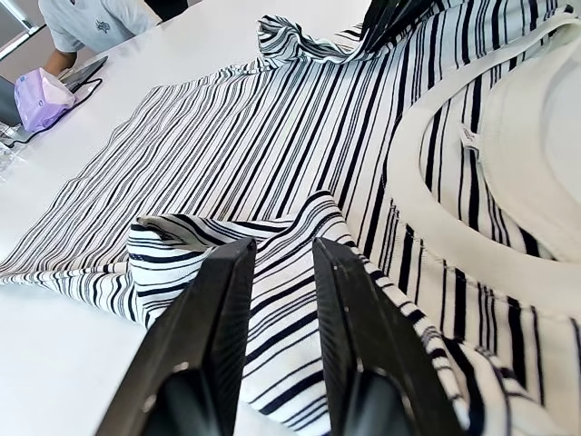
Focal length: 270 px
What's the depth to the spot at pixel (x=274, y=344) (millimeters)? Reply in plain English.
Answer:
The distance from the camera to the spot at pixel (x=274, y=344) is 117 millimeters.
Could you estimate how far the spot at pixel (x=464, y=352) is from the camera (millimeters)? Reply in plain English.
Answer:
The spot at pixel (x=464, y=352) appears at a camera distance of 86 millimeters.
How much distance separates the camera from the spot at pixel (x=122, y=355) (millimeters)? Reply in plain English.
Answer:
As far as I can tell, the spot at pixel (x=122, y=355) is 157 millimeters from the camera.
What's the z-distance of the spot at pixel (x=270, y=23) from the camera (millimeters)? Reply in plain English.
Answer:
Seen from the camera, the spot at pixel (x=270, y=23) lies at a depth of 265 millimeters.
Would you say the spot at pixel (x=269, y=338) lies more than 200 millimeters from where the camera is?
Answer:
no
